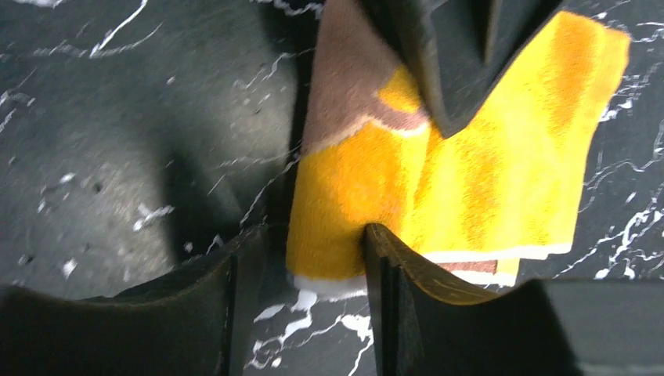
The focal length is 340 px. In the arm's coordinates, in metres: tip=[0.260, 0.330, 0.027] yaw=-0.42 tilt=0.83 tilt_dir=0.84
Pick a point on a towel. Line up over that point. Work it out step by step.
Towel: at (474, 193)
Spot straight below the gripper: (313, 230)
Error right in the picture ≈ 0.083 m
Error up in the picture ≈ 0.014 m
Picture right, in the arm's axes = (cos(yaw), sin(yaw)) = (cos(-0.42), sin(-0.42)) = (0.913, -0.408)
Picture up, in the arm's axes = (-sin(yaw), cos(yaw)) = (0.408, 0.913)
Move = error right * picture right + error up * picture up = 0.083 * (0.913, -0.408) + 0.014 * (0.408, 0.913) = (0.081, -0.021) m
Goal = tip + move = (0.260, 0.330) + (0.081, -0.021) = (0.341, 0.309) m
Distance to move = sqrt(0.081^2 + (-0.021)^2) = 0.084 m
Lined up already (within 0.02 m)? 0.084 >= 0.02, so no
